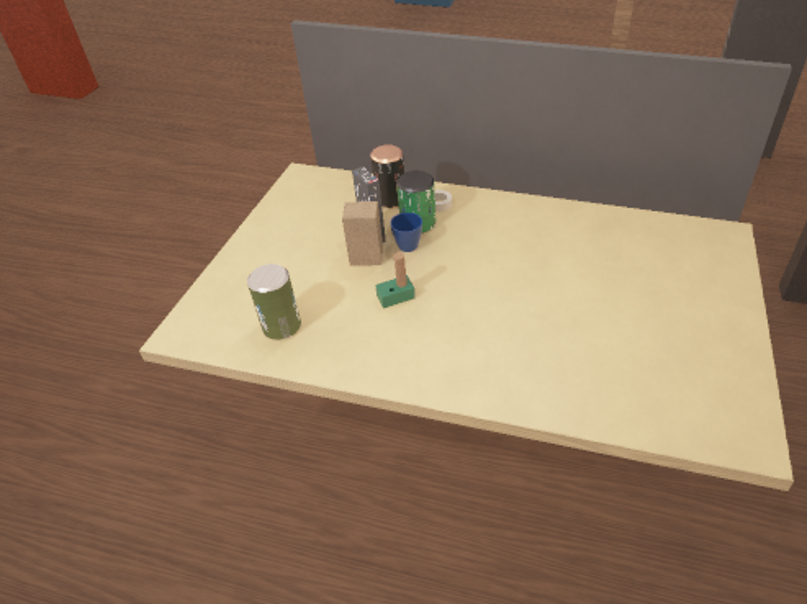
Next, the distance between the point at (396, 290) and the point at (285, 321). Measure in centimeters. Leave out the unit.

19.8

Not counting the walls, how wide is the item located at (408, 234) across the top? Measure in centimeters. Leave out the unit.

5.7

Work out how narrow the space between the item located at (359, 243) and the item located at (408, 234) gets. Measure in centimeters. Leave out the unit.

1.9

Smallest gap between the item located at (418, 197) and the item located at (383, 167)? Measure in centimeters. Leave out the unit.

3.3

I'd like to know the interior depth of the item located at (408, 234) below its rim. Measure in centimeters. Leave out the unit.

5.2

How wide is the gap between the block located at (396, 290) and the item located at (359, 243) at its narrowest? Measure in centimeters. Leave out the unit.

7.4

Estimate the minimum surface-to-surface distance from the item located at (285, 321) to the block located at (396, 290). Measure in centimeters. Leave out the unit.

14.1

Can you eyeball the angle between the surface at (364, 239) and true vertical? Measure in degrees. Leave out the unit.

0

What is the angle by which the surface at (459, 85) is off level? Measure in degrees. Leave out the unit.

90

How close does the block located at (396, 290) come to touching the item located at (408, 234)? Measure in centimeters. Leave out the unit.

8.6

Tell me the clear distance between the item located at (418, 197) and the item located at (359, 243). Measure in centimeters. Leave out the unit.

6.5

